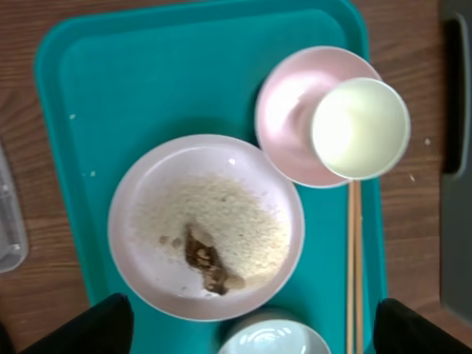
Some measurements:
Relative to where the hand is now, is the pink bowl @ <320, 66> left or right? right
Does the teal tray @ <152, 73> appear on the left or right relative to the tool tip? left
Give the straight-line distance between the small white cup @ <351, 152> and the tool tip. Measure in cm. 21cm
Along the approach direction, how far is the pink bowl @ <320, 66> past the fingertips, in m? 0.25m
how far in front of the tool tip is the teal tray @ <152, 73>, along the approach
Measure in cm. 26cm
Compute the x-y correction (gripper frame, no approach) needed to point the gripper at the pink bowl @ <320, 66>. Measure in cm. right: 6cm, up: 4cm
